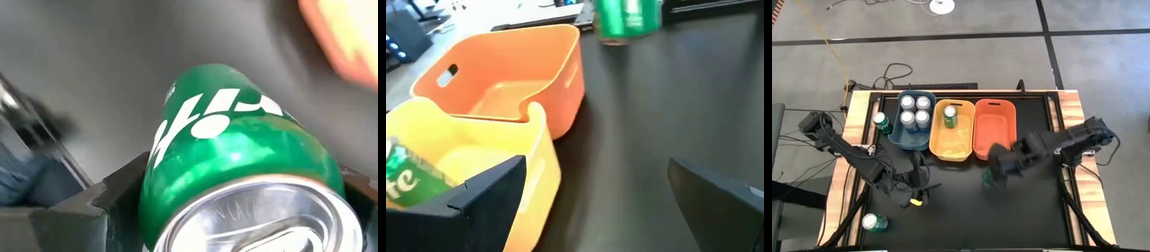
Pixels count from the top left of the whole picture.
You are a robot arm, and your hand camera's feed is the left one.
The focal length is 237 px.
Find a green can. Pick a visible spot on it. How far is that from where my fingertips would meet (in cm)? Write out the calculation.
Where the fingertips would meet: at (226, 163), depth ≈ 10.9 cm
Green can: at (240, 173), depth ≈ 6.8 cm
Forward = object depth − fingertip depth = 6.8 − 10.9 = -4.1 cm
Right of the fingertips ≈ 0.0 cm
Down from the fingertips ≈ -0.4 cm
Distance = √(forward² + right² + down²) = √((-4.1)² + 0.0² + (-0.4)²) = 4.1 cm
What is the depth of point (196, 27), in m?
0.288
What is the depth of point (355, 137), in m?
0.281
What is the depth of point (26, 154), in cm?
31.0
